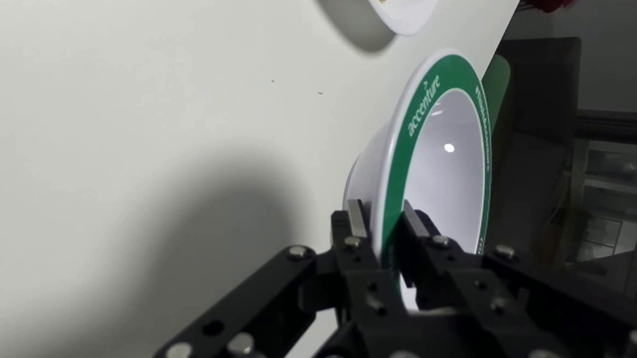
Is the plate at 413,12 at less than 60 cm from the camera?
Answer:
yes
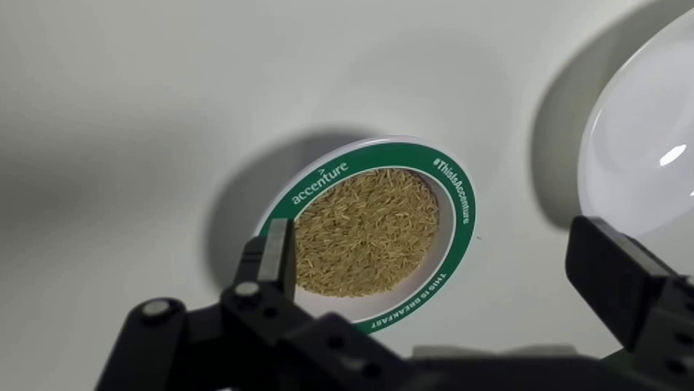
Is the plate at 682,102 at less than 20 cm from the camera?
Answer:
no
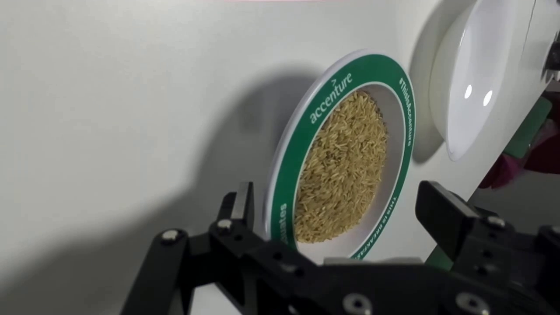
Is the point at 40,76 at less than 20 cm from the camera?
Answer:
yes
